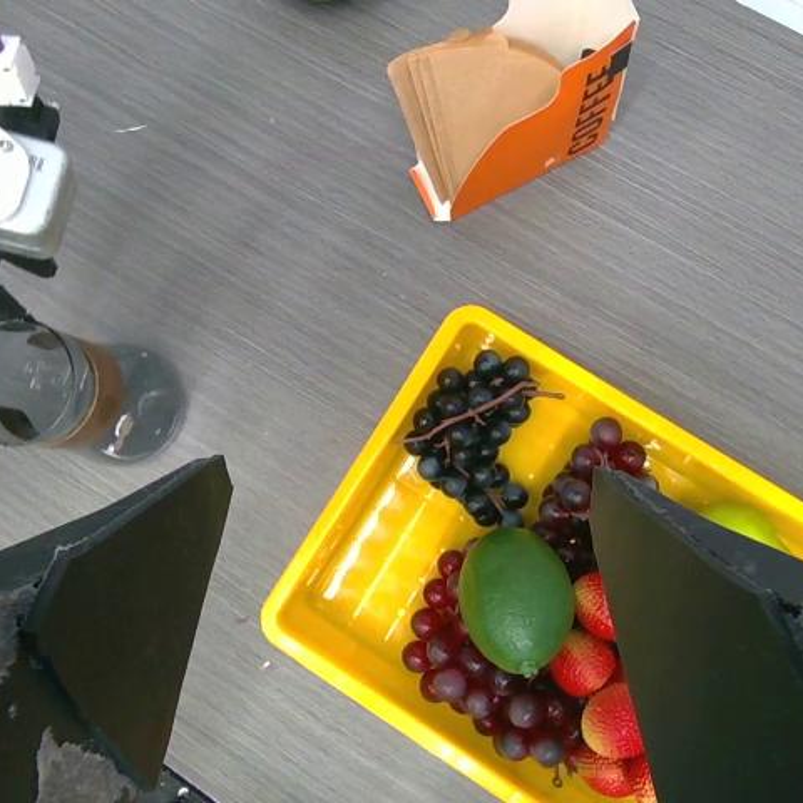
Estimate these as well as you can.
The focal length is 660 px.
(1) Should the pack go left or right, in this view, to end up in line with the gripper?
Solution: Left
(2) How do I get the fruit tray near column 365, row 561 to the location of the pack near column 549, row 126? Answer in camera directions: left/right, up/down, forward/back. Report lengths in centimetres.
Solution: 12.1cm to the right, 28.9cm up, 4.2cm back
